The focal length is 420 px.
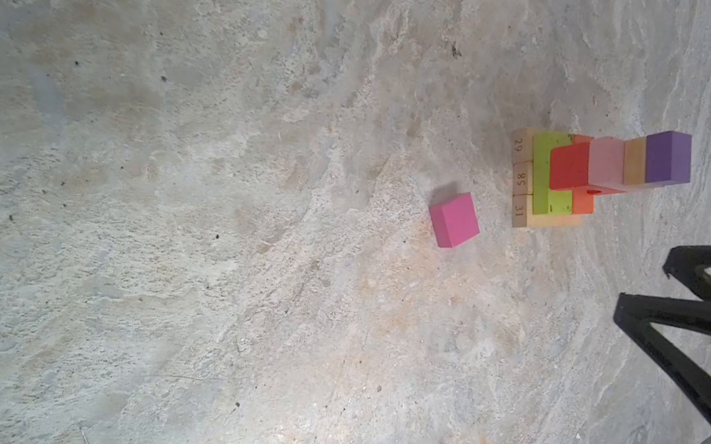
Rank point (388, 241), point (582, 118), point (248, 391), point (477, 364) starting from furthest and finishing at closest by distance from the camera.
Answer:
point (582, 118) → point (477, 364) → point (388, 241) → point (248, 391)

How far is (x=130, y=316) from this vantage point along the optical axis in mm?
210

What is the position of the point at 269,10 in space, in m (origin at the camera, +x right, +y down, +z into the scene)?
(-0.050, -0.112, 0.256)

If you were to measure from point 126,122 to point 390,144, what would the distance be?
0.160m

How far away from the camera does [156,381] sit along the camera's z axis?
0.700 ft

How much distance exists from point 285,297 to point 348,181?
0.081 m

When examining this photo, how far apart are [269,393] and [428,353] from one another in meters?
0.123

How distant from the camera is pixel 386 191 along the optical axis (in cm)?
29.2

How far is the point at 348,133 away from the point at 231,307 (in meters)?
0.127

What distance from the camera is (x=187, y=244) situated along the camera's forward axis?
22.6 cm

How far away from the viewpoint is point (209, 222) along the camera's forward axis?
0.761 ft

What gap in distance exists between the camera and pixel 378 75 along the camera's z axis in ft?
0.959

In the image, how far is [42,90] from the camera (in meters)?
0.199

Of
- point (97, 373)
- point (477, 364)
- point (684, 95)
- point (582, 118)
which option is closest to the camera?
point (97, 373)

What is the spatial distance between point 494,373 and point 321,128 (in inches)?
9.14

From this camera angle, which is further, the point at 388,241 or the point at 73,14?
the point at 388,241

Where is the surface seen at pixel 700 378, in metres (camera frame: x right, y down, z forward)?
(0.150, 0.064, 0.176)

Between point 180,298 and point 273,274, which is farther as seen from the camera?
point 273,274

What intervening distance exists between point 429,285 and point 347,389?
0.093m

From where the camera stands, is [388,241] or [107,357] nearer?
[107,357]

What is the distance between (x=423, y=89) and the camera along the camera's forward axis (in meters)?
0.311

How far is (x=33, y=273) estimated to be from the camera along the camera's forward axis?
0.192 m

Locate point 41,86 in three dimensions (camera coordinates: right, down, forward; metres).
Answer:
(-0.144, -0.057, 0.199)
